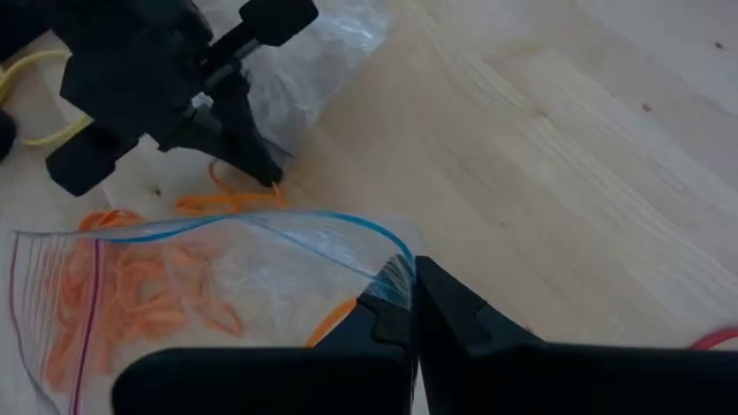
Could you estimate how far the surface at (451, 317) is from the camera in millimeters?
66 mm.
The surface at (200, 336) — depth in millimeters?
258 mm.
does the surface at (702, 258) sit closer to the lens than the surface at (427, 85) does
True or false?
True.
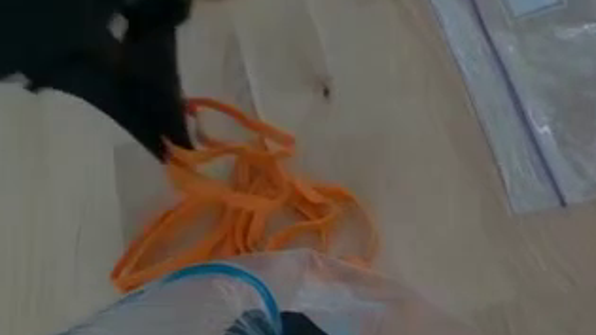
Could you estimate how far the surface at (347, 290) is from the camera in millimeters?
282 mm.
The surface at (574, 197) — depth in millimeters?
283 mm.
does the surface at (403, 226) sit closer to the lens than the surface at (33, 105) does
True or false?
True.
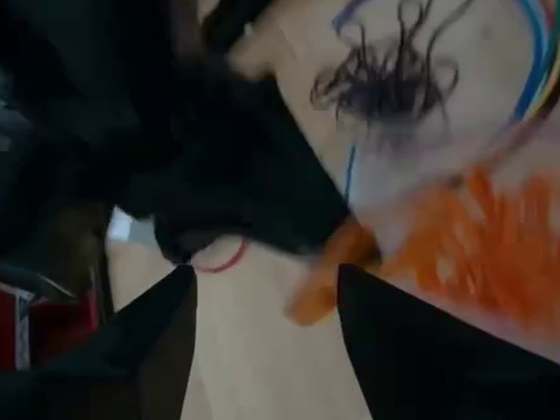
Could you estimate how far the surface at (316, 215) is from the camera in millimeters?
141 mm.
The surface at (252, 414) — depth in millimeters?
447 mm.
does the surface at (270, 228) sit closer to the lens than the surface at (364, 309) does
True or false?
False.
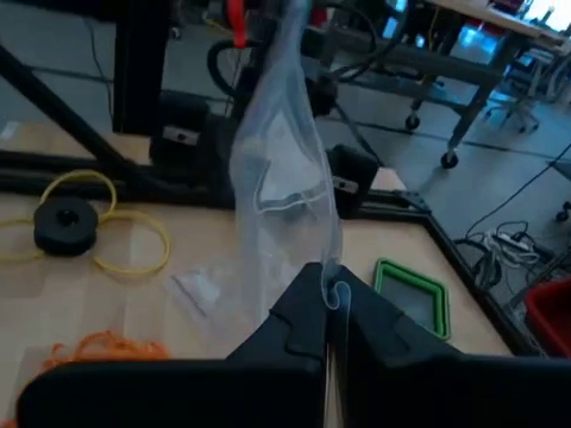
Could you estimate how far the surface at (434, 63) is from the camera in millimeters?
2425 mm.
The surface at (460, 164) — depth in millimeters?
3067 mm.
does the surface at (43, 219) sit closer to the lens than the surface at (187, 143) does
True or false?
False.
